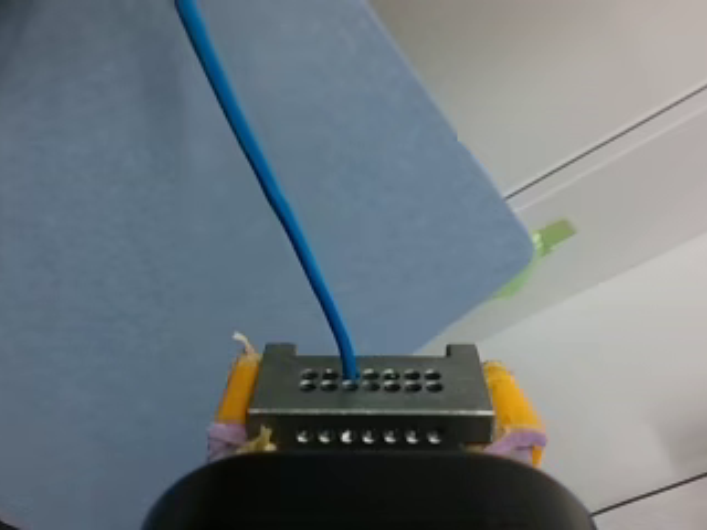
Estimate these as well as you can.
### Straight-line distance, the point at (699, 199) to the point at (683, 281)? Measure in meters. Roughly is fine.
About 0.09 meters apart.

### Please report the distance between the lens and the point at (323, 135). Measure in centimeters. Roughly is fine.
Looks like 59 centimeters.

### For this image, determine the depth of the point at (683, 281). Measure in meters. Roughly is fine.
0.71 meters, roughly.

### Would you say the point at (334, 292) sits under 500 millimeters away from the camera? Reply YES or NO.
NO

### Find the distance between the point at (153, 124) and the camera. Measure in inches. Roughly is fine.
About 22 inches.

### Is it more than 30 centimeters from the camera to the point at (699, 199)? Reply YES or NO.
YES

